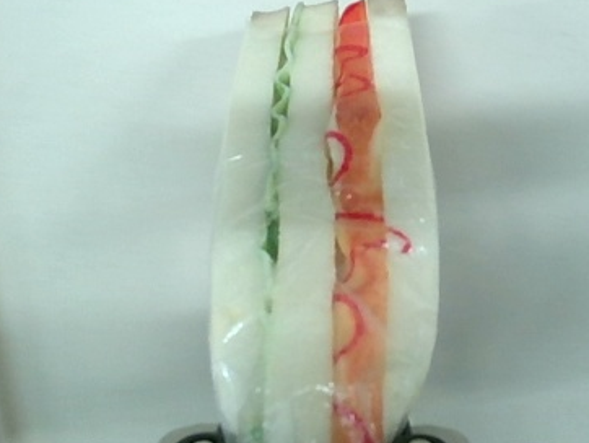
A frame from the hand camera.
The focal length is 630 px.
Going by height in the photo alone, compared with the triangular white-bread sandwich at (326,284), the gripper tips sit lower.
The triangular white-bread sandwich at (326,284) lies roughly 2 in from the fingertips.
